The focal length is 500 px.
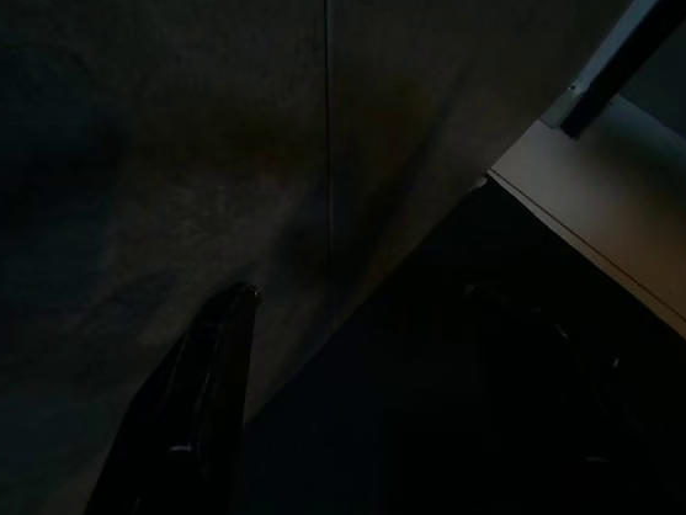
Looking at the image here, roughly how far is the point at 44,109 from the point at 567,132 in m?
0.93

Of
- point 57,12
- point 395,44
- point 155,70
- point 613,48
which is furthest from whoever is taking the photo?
point 613,48

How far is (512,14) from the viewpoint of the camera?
32.7cm

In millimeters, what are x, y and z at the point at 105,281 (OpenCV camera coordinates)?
(-83, 8, 170)

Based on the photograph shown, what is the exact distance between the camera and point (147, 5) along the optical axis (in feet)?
0.36

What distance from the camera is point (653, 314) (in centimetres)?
81.3

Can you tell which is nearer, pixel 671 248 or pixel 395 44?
pixel 395 44

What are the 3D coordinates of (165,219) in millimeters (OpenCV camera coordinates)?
(-64, -14, 176)

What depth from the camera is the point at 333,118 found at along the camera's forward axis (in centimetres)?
23.7

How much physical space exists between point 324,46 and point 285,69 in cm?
2.1

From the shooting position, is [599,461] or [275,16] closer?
[599,461]

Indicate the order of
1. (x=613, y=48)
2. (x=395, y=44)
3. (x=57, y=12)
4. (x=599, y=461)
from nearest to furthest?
(x=599, y=461)
(x=57, y=12)
(x=395, y=44)
(x=613, y=48)

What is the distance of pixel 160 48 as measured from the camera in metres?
0.12

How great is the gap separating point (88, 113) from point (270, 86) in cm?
7.6

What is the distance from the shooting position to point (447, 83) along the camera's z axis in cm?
33.1

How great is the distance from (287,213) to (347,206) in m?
0.09

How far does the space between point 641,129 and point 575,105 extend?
0.16m

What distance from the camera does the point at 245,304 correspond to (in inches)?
4.16

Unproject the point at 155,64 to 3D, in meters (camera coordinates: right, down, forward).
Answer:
(-0.049, -0.050, 0.126)

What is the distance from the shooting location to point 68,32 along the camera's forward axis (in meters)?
0.10

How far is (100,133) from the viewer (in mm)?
126

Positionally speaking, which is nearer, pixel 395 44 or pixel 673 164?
pixel 395 44

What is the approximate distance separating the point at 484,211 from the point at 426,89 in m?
0.57
